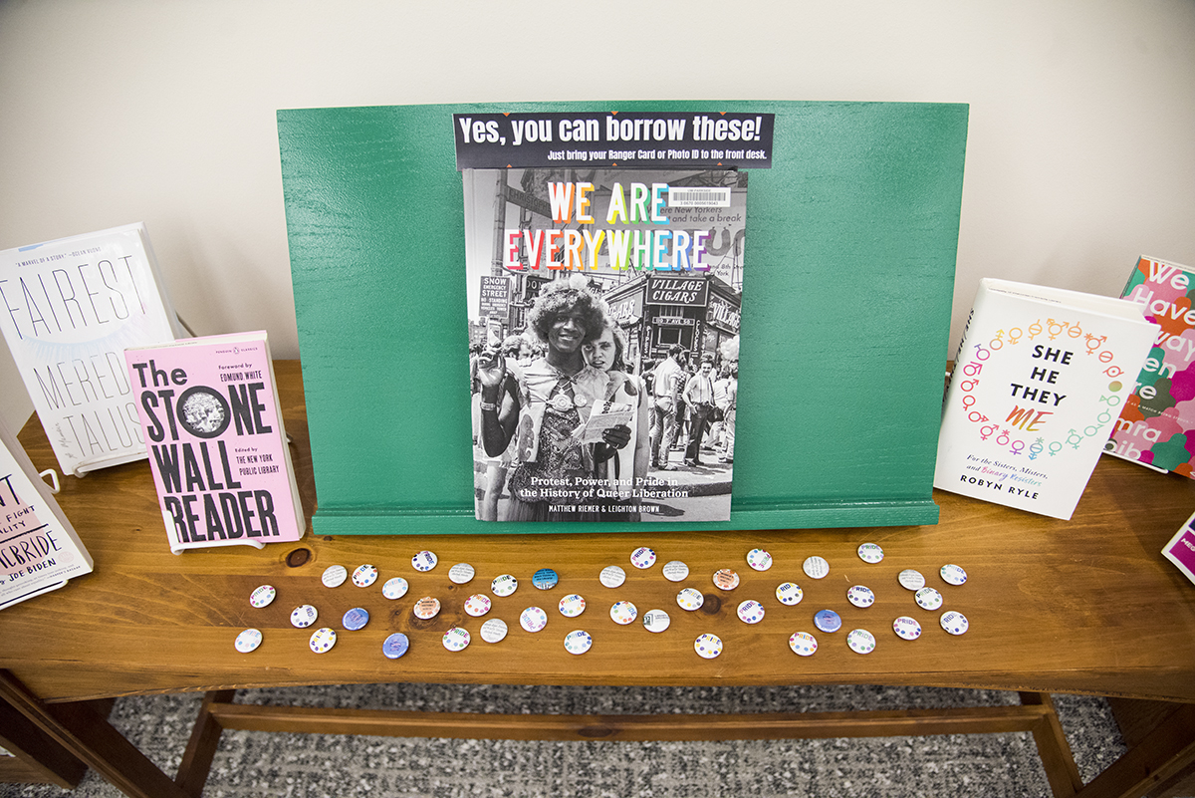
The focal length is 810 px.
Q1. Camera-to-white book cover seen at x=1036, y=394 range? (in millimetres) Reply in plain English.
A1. As far as I can tell, the white book cover seen at x=1036, y=394 is 708 mm from the camera.

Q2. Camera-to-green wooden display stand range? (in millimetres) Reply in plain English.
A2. As far as I can tell, the green wooden display stand is 681 mm from the camera.

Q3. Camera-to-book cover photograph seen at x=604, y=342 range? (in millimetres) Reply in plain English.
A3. As far as I can tell, the book cover photograph seen at x=604, y=342 is 663 mm from the camera.

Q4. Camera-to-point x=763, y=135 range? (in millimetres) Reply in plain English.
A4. As far as I can tell, point x=763, y=135 is 628 mm from the camera.

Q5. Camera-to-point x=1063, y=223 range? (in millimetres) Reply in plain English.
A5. As far as I can tell, point x=1063, y=223 is 838 mm from the camera.

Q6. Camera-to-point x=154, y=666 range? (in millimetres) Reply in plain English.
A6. As far as I can tell, point x=154, y=666 is 632 mm from the camera.

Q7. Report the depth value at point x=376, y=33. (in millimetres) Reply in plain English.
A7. The distance between the lens and point x=376, y=33 is 745 mm.

